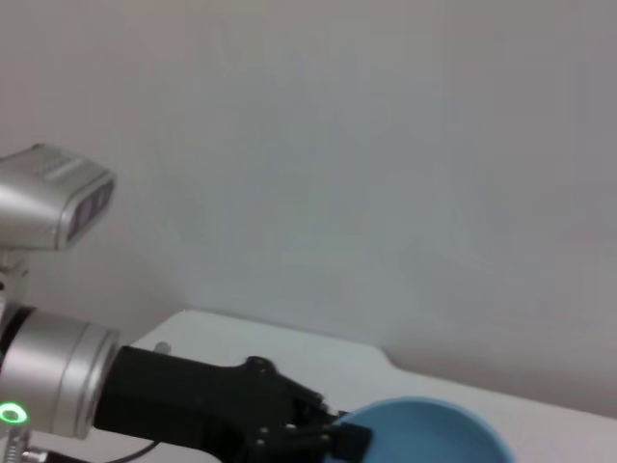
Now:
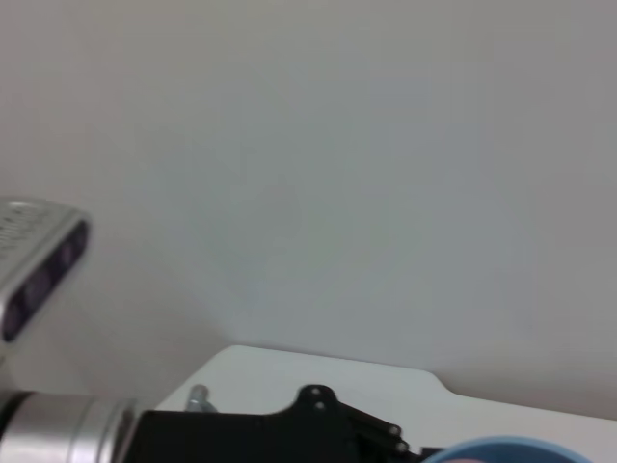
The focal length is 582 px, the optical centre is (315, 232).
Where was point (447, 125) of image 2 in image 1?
[416, 103]
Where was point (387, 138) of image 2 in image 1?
[357, 111]
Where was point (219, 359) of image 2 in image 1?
[174, 320]
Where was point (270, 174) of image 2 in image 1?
[240, 137]
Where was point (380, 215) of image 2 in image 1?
[344, 187]
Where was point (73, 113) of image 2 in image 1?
[45, 57]
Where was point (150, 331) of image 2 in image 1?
[107, 288]
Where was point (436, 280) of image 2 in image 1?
[391, 255]
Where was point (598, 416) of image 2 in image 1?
[530, 396]
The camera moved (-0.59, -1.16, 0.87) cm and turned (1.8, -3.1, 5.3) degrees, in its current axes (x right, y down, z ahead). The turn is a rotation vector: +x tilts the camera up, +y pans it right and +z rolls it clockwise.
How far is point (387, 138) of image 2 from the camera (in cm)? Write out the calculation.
Match in image 1: (357, 111)
Lens distortion: small
Corrected for the turn = (357, 111) rotated by (-1.8, 3.1, -5.3) degrees = (378, 125)
Parallax in y = 125 − 138 = -13 px
Pixels from centre = 125 − 232 = -107 px
Depth = (focal length × move down − pixels from centre × move ahead) / parallax = (582 × (-1.16) − (-107) × 0.87) / (-13) = (-675.12 − (-93.09)) / (-13) = -582.03 / (-13) = 44.8 cm
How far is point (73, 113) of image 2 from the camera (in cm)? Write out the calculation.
Match in image 1: (45, 57)
Lens distortion: small
Corrected for the turn = (45, 57) rotated by (-1.8, 3.1, -5.3) degrees = (71, 104)
Parallax in y = 104 − 113 = -9 px, too small to triangulate
Depth by eye ≈ 74.5 cm
